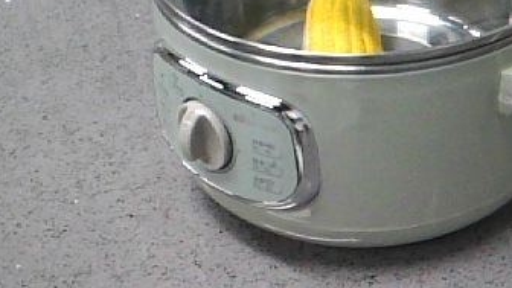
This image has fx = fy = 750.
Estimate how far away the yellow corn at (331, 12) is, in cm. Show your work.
True size ≈ 4.0 cm
Edge pixels: (307, 12), (371, 12)
Apparent size = 371 − 307 = 64 px
Depth = focal length × true size ÷ apparent size = 750 × 4.0 ÷ 64 = 46.9 cm
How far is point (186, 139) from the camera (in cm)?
40.7
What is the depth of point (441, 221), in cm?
40.6
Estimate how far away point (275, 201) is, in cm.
39.3
